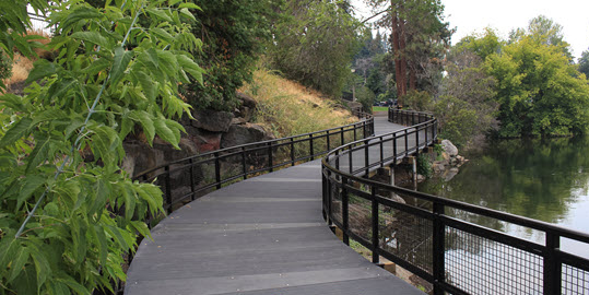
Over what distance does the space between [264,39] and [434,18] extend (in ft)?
90.2

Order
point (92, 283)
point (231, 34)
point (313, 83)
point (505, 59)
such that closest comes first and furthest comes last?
point (92, 283) → point (231, 34) → point (313, 83) → point (505, 59)

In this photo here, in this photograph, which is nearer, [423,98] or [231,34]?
[231,34]

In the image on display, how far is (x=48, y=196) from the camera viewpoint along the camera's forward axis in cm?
207

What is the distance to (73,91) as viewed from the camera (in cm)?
206

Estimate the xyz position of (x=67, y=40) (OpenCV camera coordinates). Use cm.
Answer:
(-106, -50, 220)

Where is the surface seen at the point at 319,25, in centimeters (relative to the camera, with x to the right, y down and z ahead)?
(154, -749, 2911)

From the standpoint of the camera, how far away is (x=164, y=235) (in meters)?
7.45

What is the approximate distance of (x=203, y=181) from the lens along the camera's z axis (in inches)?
450

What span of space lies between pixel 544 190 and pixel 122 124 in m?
29.7

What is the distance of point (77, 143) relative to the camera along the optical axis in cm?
210

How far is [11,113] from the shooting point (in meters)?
2.66

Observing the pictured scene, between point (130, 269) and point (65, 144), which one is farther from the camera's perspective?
point (130, 269)

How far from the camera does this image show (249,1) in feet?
47.9

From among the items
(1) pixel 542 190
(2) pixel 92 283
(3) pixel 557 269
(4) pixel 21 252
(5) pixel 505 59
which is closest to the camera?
(4) pixel 21 252

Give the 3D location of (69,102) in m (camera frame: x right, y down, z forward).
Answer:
(-1.02, -0.21, 2.15)

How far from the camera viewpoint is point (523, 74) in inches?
2057

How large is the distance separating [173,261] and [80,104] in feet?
14.3

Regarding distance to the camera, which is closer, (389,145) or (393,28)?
(389,145)

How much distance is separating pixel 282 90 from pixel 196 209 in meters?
16.6

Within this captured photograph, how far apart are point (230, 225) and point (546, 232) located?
5397 millimetres

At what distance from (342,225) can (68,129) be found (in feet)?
18.8

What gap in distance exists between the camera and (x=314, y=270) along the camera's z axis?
5711 mm
